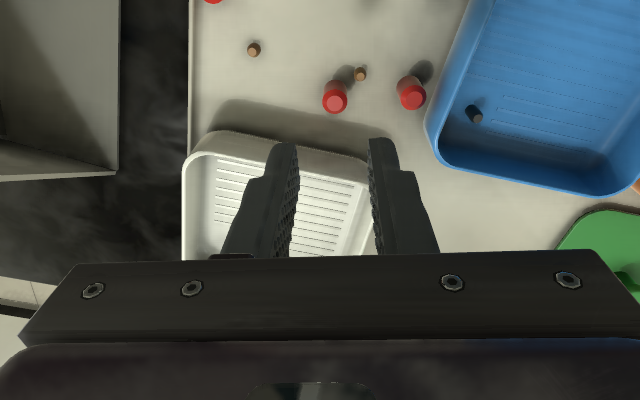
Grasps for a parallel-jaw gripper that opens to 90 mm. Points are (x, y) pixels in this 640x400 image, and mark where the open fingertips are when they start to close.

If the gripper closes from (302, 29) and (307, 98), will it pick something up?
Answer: No

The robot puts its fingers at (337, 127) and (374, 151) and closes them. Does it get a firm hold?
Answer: No

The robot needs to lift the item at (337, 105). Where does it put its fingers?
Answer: [[307, 92], [363, 95]]

